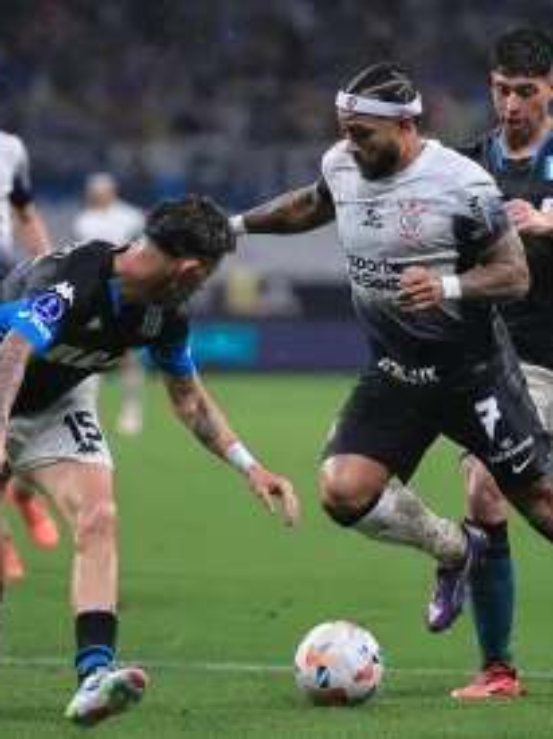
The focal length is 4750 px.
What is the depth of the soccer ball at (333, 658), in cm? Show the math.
Edge pixels: (293, 663), (384, 663)
Physical size: about 31.3 cm
Size in the image = 384 - 293 = 91 px
Distance = focal length * physical size / size in the image = 4750 * 31.3 / 91 = 1633.8 cm
